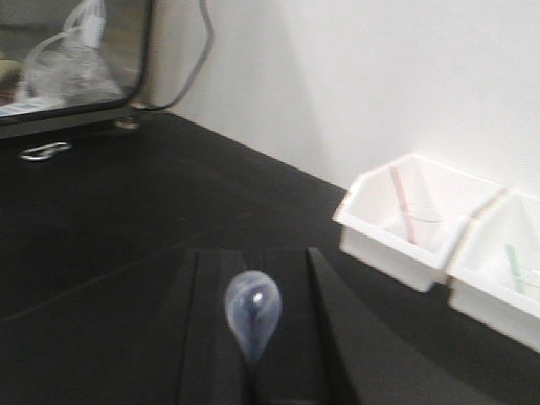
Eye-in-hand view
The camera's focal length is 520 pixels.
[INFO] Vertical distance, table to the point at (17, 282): 0 inches.
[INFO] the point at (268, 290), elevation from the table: 12 inches.
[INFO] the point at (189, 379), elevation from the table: 12 inches.
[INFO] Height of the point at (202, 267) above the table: 12 inches.
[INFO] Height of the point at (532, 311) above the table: 2 inches.
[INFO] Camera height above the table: 14 inches.
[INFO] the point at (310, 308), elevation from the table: 12 inches.
